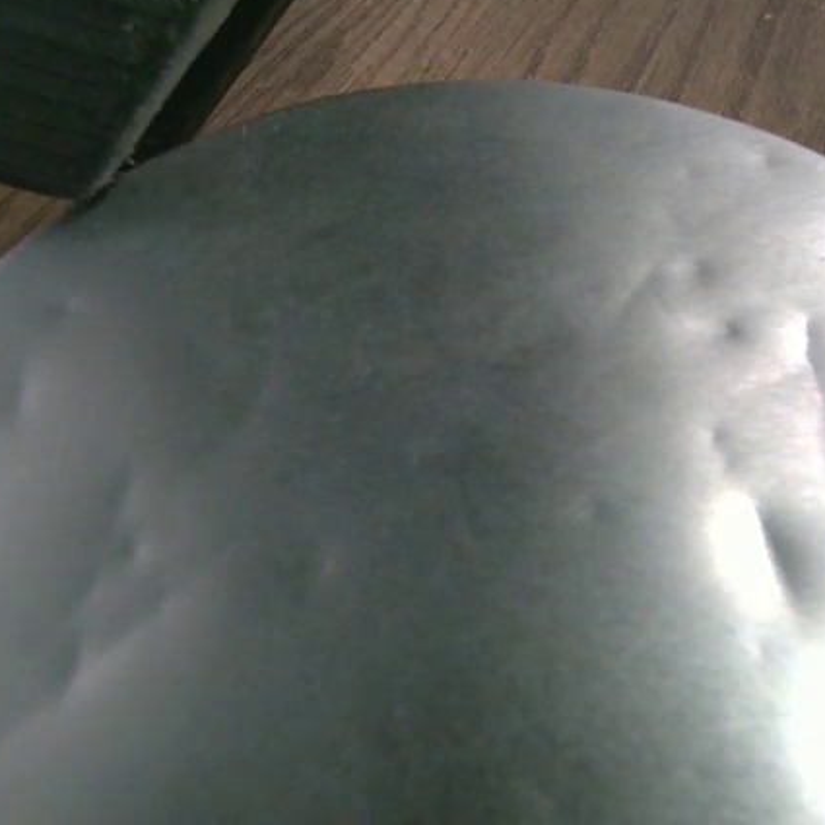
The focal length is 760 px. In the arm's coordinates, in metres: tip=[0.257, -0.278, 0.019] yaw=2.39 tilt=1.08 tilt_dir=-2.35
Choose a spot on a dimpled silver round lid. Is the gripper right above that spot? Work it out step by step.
Dimpled silver round lid: pixel (457, 451)
Going straight down, the gripper lands at: (488, 643)
Offset right in the image ≈ -0.004 m
Offset up in the image ≈ -0.006 m (as if seen from straight overhead; perspective puts the point's pixel above the landing spot)
Image right, in the arm's axes = (cos(yaw), sin(yaw)) = (cos(2.39), sin(2.39)) = (-0.731, 0.683)
Image up, in the arm's axes = (-sin(yaw), cos(yaw)) = (-0.683, -0.731)
Move = offset right × image right + offset up × image up = -0.004 × (-0.731, 0.683) + (-0.006) × (-0.683, -0.731) = (0.007, 0.002) m
New position = tip + move = (0.257, -0.278) + (0.007, 0.002) = (0.264, -0.276) m
Length of the move = √(0.007² + 0.002²) = 0.007 m
Lined up (within 0.02 m)? 0.007 < 0.02, so yes
